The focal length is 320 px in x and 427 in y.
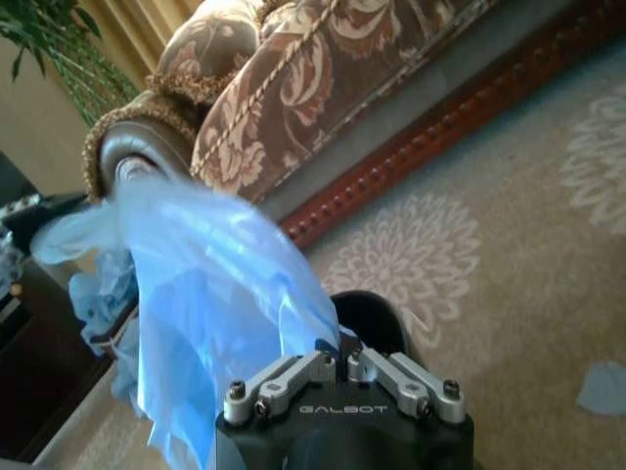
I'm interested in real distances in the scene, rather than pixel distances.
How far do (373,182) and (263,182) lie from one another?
0.936 ft

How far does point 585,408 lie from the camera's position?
396 millimetres

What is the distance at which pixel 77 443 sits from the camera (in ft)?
4.510

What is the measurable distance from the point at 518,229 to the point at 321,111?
439mm

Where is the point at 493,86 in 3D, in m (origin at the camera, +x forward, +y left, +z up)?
(0.706, -0.397, 0.260)

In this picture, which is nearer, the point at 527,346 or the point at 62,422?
the point at 527,346

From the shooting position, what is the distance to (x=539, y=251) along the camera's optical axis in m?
0.554

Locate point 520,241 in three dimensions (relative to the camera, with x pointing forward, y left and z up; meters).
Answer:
(0.589, -0.382, 0.000)

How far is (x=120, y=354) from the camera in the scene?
1.146 m

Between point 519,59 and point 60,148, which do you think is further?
point 60,148

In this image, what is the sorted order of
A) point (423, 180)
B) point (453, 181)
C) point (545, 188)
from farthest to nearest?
point (423, 180), point (453, 181), point (545, 188)

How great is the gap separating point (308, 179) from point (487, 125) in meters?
0.489

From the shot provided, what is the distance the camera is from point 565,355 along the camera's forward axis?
0.441 meters

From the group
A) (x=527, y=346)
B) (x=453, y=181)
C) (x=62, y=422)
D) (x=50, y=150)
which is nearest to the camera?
(x=527, y=346)

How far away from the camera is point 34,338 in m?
1.744

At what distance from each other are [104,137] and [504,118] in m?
1.085

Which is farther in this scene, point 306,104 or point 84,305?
point 84,305

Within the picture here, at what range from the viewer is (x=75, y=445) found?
1381 mm

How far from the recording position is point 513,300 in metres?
0.535

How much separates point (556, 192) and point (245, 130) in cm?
66.2

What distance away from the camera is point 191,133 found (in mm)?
921

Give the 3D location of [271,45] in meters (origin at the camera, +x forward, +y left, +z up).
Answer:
(0.720, 0.102, 0.334)

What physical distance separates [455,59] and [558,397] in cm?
53.4
